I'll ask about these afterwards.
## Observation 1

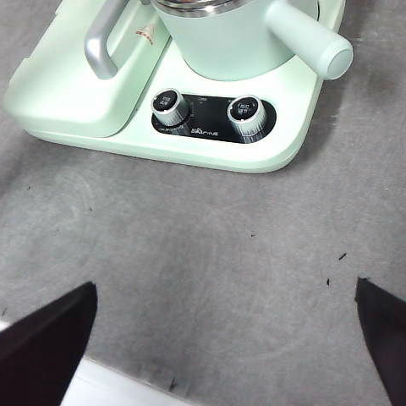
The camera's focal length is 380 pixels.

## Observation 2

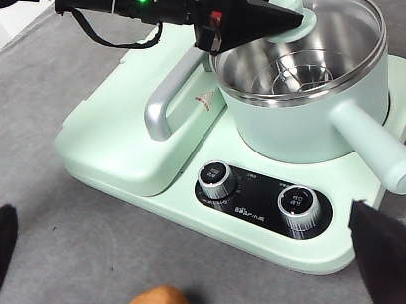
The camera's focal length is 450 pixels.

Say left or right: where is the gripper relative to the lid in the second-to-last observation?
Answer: right
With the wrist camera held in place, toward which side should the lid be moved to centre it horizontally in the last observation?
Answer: left
